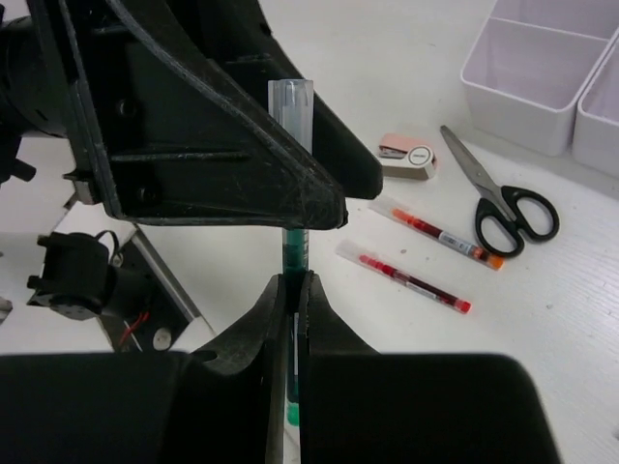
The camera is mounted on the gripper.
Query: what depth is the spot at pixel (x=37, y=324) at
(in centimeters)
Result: I'd say 63.1 cm.
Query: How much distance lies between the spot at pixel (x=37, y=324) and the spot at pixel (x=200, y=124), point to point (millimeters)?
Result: The distance is about 685 mm.
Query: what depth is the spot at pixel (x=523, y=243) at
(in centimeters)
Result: The spot at pixel (x=523, y=243) sits about 31.8 cm away.
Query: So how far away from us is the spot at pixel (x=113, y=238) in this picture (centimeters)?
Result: Roughly 59.1 cm.
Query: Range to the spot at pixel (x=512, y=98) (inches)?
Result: I'd estimate 11.8 in.
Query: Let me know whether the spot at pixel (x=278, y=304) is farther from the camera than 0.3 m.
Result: Nope
